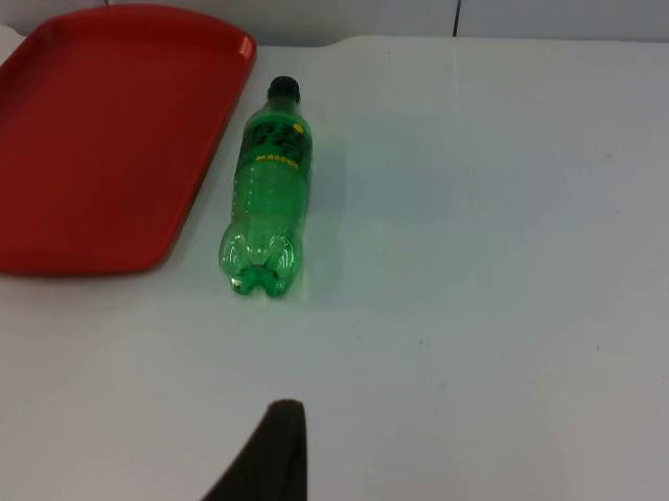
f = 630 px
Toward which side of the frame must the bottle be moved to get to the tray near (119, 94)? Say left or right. left
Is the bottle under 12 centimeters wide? yes
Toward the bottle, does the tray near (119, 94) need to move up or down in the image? down
